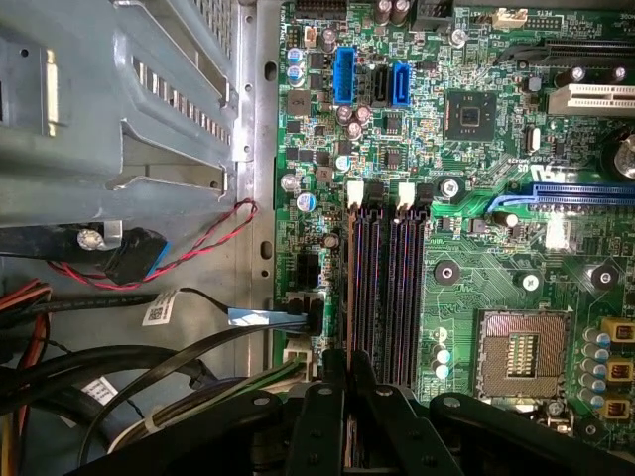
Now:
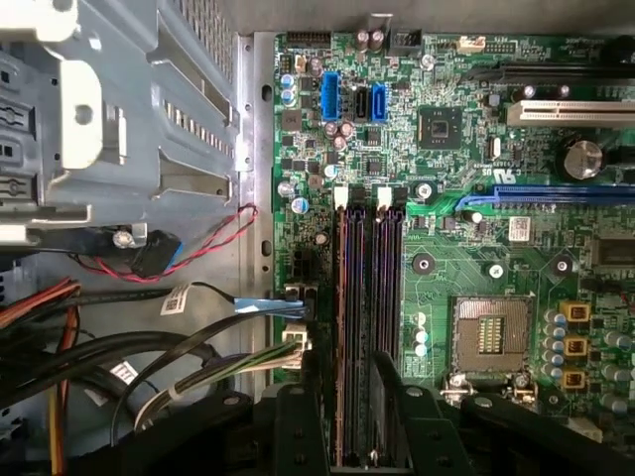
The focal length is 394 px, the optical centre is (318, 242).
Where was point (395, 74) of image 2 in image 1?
[420, 52]
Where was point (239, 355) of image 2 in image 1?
[233, 379]
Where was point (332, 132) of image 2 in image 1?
[346, 117]
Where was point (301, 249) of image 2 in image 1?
[306, 252]
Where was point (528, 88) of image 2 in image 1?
[577, 70]
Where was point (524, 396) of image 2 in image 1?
[558, 425]
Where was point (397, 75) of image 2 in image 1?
[422, 53]
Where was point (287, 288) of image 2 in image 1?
[289, 297]
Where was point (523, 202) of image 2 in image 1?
[565, 204]
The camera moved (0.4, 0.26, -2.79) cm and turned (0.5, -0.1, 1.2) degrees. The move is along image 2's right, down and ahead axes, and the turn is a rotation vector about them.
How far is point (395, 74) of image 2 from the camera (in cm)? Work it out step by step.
Match in image 1: (420, 52)
Lens distortion: small
With the camera's turn undone = (420, 52) rotated by (-0.5, 0.1, -1.2) degrees = (416, 54)
Parallax in x = 416 - 395 = 21 px
Pixels from centre = 416 - 318 = 98 px
Depth = (focal length * move right - pixels from centre * move ahead) / parallax = (394 * 0.4 - 98 * (-2.79)) / 21 = (157.6 - (-273.42)) / 21 = 431.02 / 21 = 20.5 cm
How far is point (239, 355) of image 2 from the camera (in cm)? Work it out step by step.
Match in image 1: (233, 379)
Lens distortion: small
With the camera's turn undone = (233, 379) rotated by (-0.5, 0.1, -1.2) degrees = (236, 385)
Parallax in y = 385 - 355 = 30 px
Pixels from centre = 385 - 242 = 143 px
Depth = (focal length * move down - pixels from centre * move ahead) / parallax = (394 * 0.26 - 143 * (-2.79)) / 30 = (102.44 - (-398.97)) / 30 = 501.41 / 30 = 16.7 cm
